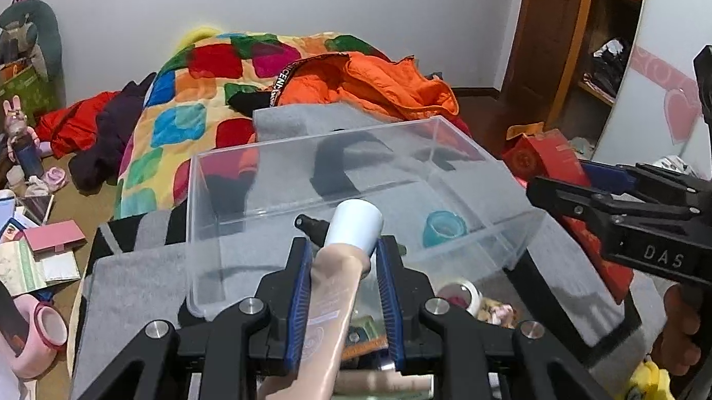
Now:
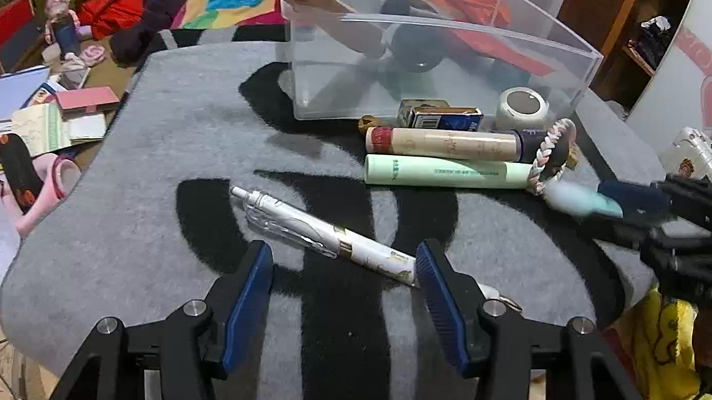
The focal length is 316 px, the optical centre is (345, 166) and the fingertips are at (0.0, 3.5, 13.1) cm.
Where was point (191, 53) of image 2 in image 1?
[131, 263]
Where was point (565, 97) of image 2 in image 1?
[510, 247]
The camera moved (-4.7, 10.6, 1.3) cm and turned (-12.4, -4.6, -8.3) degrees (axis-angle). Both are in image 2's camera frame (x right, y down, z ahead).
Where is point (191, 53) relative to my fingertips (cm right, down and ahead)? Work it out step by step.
In image 1: (131, 263)
Lens distortion: too large to triangulate
Depth ≈ 24.2 cm
Right of the camera ≈ -13.6 cm
Down from the camera ≈ -9.9 cm
Offset = (right, down, depth) - fingertips = (-13.6, -9.9, 24.2) - (0.0, 3.5, 13.1) = (-13.6, -13.4, 11.1) cm
Would closing now pinch that exact spot? no
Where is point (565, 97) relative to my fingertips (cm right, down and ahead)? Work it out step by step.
In image 1: (510, 247)
Lens distortion: too large to triangulate
Depth ≈ 22.9 cm
Right of the camera ≈ 19.7 cm
Down from the camera ≈ -6.2 cm
Offset = (right, down, depth) - fingertips = (19.7, -6.2, 22.9) - (0.0, 3.5, 13.1) = (19.7, -9.7, 9.8) cm
Would closing now pinch that exact spot? no
